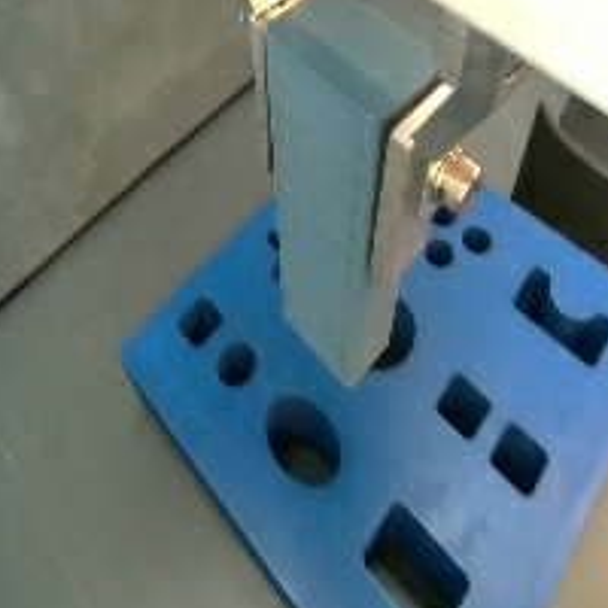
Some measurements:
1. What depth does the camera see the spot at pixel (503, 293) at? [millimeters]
282 mm
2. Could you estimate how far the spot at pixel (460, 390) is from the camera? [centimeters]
26.5 cm
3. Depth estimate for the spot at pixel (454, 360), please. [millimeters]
263 mm
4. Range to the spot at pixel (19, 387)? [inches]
13.0 in
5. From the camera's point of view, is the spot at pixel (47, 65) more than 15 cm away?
yes
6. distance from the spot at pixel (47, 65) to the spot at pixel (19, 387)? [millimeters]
189 mm
